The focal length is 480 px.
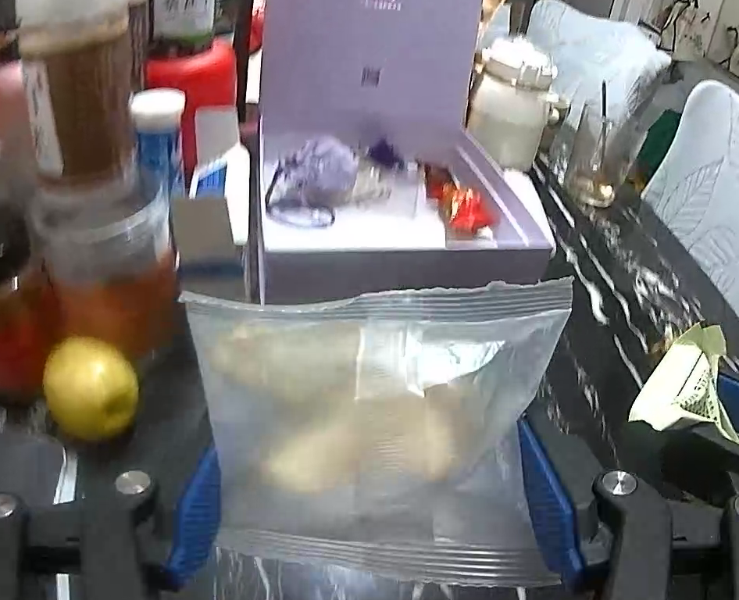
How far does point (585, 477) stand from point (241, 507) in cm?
7.4

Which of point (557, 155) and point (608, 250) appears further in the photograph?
point (557, 155)

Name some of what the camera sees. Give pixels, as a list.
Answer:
- open lilac box [404,234]
- clear zip bag [380,405]

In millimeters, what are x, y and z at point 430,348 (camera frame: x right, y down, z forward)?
(13, 10, 101)

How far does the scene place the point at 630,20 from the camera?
1.589 metres

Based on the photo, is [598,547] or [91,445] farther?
[91,445]

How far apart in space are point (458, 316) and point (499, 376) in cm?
1.6

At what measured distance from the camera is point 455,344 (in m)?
0.101

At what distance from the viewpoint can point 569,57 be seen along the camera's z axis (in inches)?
31.95

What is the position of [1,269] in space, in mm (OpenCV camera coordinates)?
(-189, -12, 193)

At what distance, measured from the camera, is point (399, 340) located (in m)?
0.101

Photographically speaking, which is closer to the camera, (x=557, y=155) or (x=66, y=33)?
(x=66, y=33)

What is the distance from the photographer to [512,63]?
44.9cm

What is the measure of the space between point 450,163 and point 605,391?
0.307 meters

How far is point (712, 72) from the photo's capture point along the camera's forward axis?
5.736 feet

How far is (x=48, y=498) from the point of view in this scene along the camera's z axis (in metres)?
0.202

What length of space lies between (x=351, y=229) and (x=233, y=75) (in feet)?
0.545

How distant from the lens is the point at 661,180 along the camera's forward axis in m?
0.580
